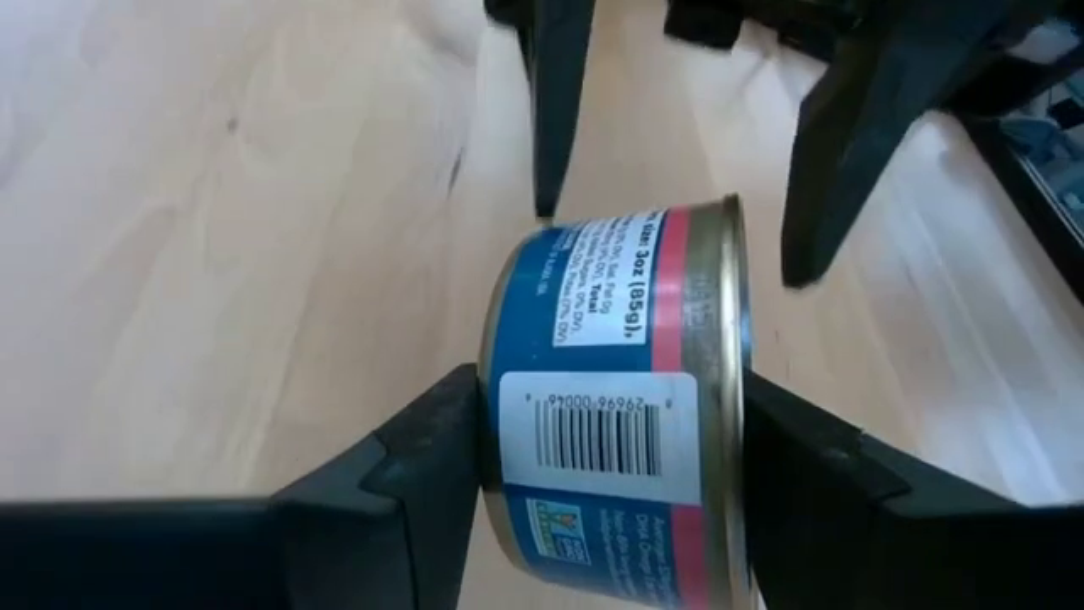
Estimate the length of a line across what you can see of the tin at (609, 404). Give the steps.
True size ≈ 4.0 cm
Opposite edges: (487, 407), (741, 402)
Size in pixels = sqrt((741 - 487)^2 + (407 - 402)^2) = 254 px
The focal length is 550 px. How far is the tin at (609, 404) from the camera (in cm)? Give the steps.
Distance from the camera = focal length * true size / size in pixels = 550 * 4.0 / 254 = 8.7 cm
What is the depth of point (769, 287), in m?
0.28
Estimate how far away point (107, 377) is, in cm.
14.8
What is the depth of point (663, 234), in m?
0.09
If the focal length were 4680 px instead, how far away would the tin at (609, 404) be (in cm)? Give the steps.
Distance from the camera = focal length * true size / size in pixels = 4680 * 4.0 / 254 = 73.7 cm
